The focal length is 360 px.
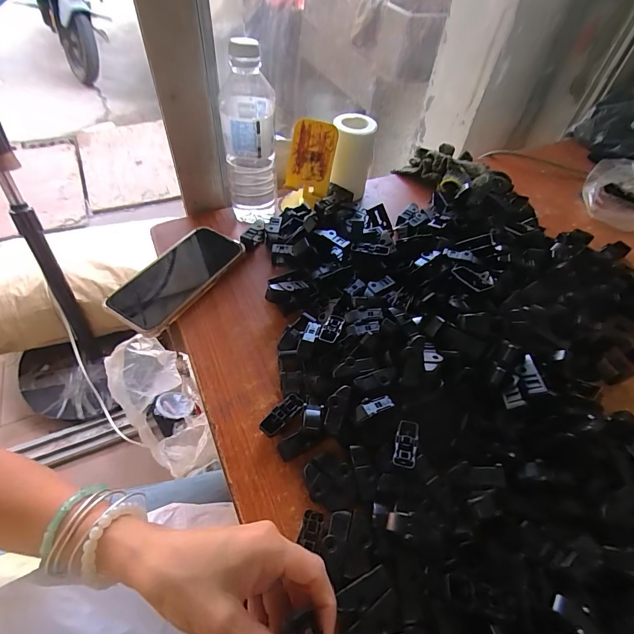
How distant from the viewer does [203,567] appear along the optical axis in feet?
0.702

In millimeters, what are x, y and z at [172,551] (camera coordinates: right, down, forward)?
(-88, 143, 222)

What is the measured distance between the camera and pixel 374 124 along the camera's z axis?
1.736 feet

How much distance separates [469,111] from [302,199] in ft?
2.198

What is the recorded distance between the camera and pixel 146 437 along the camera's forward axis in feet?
2.445

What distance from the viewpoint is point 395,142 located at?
1.433m

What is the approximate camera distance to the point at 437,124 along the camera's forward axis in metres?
1.073

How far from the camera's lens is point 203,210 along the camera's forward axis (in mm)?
545

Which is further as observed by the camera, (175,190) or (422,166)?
(175,190)

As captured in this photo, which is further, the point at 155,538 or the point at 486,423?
the point at 486,423

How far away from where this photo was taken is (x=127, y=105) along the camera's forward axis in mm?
2054

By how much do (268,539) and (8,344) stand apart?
3.261 ft

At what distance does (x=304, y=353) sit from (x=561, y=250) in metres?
0.386

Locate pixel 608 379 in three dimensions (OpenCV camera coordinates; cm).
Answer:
(32.3, 7.0, 40.5)

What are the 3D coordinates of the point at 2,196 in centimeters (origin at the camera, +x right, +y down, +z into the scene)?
(-119.9, -45.8, 138.7)

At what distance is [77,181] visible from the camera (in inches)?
62.06

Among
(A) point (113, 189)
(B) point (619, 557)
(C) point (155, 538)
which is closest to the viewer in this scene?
(C) point (155, 538)

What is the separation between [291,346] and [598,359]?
0.345 metres

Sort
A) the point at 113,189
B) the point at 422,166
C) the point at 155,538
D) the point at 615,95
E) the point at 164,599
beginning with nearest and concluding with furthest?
the point at 164,599, the point at 155,538, the point at 422,166, the point at 615,95, the point at 113,189

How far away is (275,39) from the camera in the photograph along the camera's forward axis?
0.456 meters

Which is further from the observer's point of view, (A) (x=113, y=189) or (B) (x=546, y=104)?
(A) (x=113, y=189)

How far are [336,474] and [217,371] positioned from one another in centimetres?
16.2

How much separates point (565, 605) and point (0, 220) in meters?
1.875
